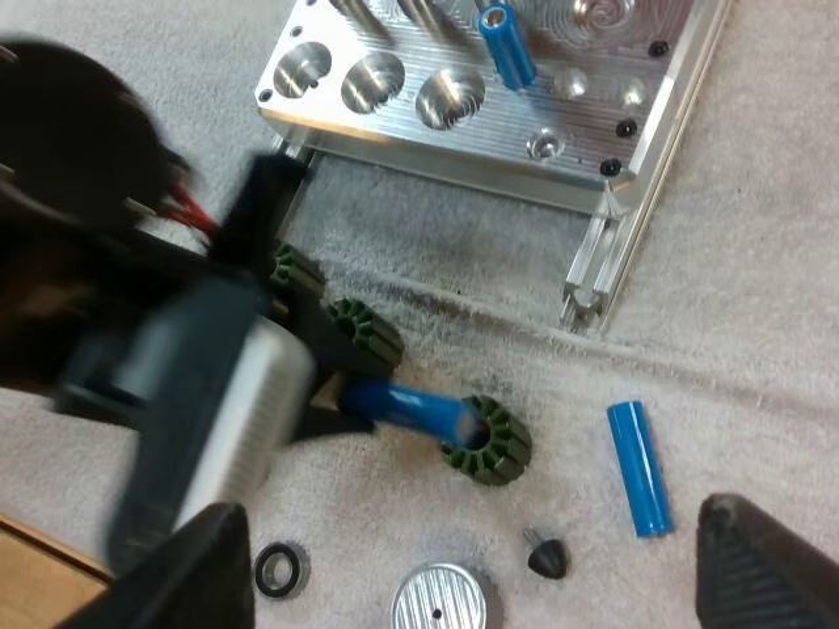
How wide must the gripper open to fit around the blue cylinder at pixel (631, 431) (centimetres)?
The true width of the blue cylinder at pixel (631, 431) is 1.8 cm.
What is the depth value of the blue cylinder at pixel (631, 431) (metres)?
From where the picture was taken, the blue cylinder at pixel (631, 431) is about 0.397 m away.
